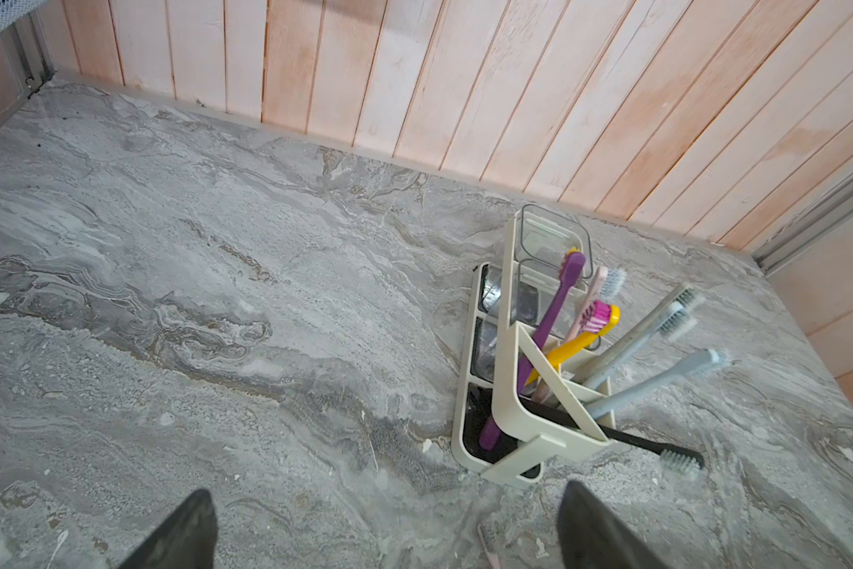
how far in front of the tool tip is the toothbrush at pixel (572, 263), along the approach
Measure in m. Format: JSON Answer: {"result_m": 0.206}
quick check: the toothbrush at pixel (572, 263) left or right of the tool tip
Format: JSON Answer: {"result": "right"}
